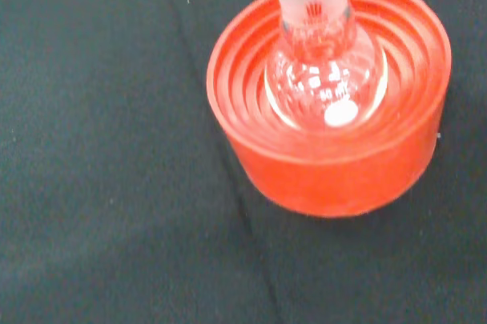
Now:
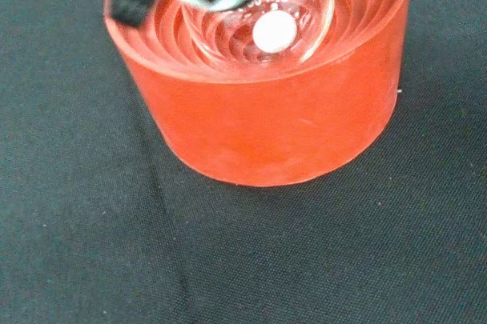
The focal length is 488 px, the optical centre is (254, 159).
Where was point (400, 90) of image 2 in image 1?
[439, 135]
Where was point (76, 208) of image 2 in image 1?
[184, 231]
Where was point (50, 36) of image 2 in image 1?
[143, 76]
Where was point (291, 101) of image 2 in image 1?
[355, 171]
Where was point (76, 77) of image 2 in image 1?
[170, 115]
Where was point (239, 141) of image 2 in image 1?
[313, 192]
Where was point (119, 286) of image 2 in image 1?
[224, 294]
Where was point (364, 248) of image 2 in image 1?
[408, 270]
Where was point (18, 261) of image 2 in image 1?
[147, 273]
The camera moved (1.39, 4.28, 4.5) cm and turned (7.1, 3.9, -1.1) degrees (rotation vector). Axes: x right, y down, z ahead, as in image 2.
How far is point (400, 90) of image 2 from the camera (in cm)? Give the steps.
Match in image 1: (439, 135)
Lens distortion: small
Without the rotation = (439, 135) rotated by (-7.1, -3.9, 1.1) degrees = (402, 199)
Parallax in y = 199 − 90 = 109 px
Pixels from centre = 199 − 159 = 40 px
Depth = (focal length × move down − pixels from centre × move ahead) ÷ parallax = (488 × 4.28 − 40 × 4.5) ÷ 109 = (2088.64 − 180) ÷ 109 = 1908.64 ÷ 109 = 17.5 cm
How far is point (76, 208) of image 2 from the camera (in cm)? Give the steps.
Match in image 1: (184, 231)
Lens distortion: small
Without the rotation = (184, 231) rotated by (-7.1, -3.9, 1.1) degrees = (145, 294)
Parallax in y = 294 − 208 = 86 px
Pixels from centre = 294 − 159 = 135 px
Depth = (focal length × move down − pixels from centre × move ahead) ÷ parallax = (488 × 4.28 − 135 × 4.5) ÷ 86 = (2088.64 − 607.5) ÷ 86 = 1481.14 ÷ 86 = 17.2 cm
